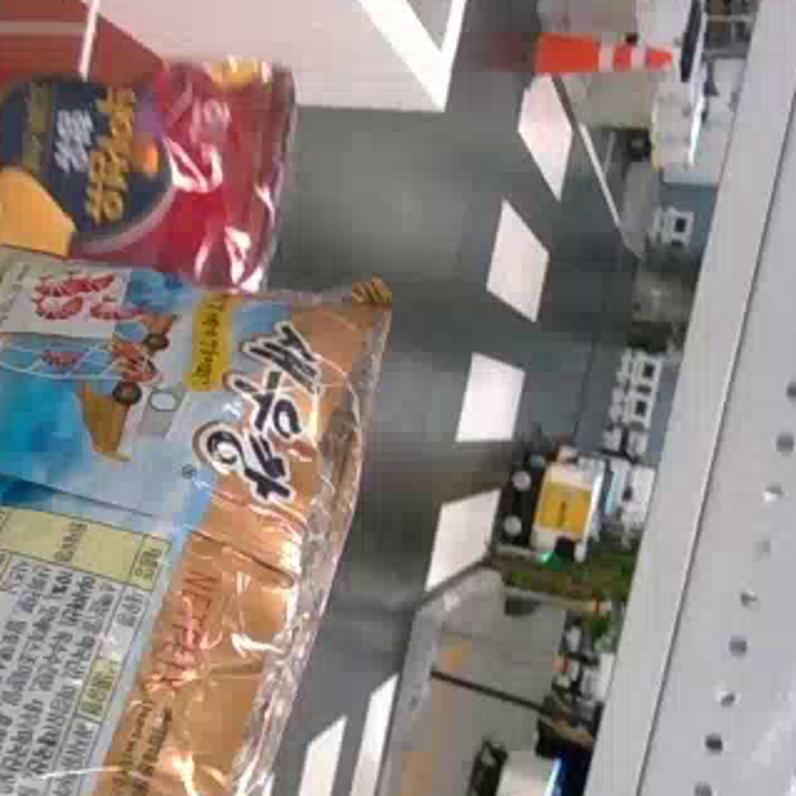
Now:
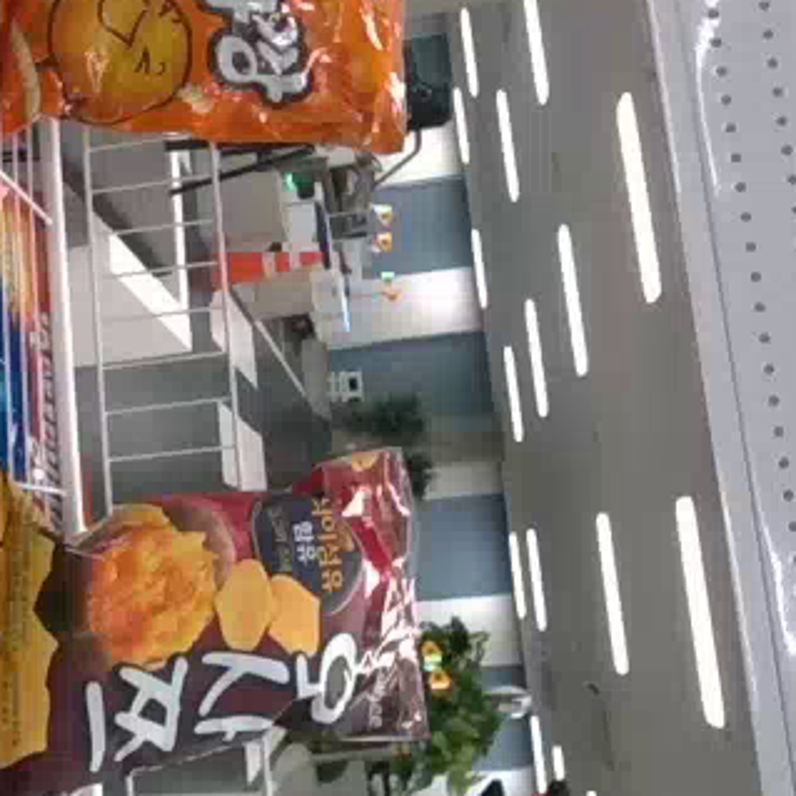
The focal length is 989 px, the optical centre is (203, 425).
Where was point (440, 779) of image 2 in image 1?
hidden
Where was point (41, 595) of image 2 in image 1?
out of view
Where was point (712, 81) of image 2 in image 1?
out of view
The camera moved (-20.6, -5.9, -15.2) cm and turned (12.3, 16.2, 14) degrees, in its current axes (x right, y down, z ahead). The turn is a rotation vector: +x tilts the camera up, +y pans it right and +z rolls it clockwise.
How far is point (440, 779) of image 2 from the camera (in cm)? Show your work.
In image 1: hidden, so can't triangulate
Estimated depth ≈ 715.6 cm
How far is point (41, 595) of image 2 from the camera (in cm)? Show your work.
In image 1: out of view, so can't triangulate
Estimated depth ≈ 43.1 cm
